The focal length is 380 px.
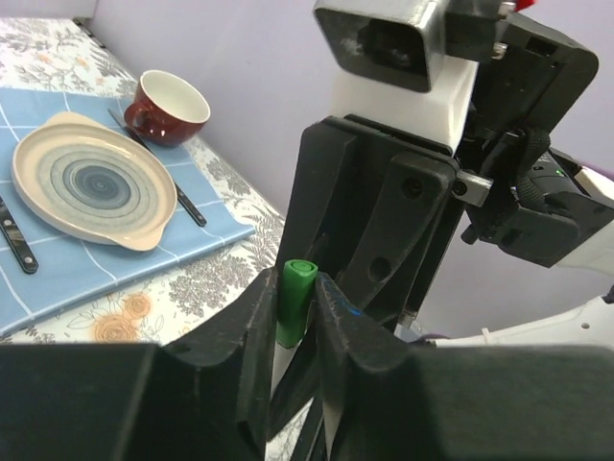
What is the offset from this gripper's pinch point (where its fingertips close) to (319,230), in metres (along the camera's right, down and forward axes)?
(0.010, -0.019, 0.008)

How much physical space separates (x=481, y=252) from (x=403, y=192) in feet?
1.926

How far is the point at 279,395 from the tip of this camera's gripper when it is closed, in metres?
0.045

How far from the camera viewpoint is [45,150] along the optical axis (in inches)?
17.60

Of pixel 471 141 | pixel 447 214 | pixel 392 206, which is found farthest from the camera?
pixel 471 141

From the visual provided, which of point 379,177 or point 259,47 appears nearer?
point 379,177

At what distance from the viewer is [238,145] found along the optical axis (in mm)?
713

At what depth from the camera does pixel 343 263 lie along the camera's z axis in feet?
0.587

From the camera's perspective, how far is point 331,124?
0.156 metres

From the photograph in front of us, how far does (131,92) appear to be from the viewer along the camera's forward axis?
0.642 m

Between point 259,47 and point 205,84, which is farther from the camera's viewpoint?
point 205,84

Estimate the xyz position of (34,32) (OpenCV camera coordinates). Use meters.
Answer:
(-0.416, -0.316, 0.583)

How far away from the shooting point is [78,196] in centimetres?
44.1

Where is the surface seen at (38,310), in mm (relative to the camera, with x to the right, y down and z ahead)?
(-240, 71, 343)

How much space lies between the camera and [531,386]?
0.104 feet

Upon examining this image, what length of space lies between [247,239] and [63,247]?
0.855ft

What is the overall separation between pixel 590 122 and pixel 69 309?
0.675 metres

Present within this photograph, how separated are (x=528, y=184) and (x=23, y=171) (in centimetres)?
48.3

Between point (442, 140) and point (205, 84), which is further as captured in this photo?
point (205, 84)

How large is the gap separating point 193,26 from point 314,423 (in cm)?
65.2

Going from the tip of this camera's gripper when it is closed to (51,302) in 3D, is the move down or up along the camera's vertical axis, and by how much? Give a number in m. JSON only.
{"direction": "down", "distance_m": 0.047}

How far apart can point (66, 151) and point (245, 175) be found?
1.067 feet

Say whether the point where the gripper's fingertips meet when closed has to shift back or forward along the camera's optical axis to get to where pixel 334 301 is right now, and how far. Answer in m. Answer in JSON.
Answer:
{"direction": "back", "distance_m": 0.038}

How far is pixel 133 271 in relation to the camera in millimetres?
424

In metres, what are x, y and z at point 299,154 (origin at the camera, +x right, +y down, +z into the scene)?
(0.000, -0.033, 0.158)

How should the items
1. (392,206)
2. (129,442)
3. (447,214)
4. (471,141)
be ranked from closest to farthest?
1. (129,442)
2. (392,206)
3. (447,214)
4. (471,141)

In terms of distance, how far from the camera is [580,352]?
0.034m
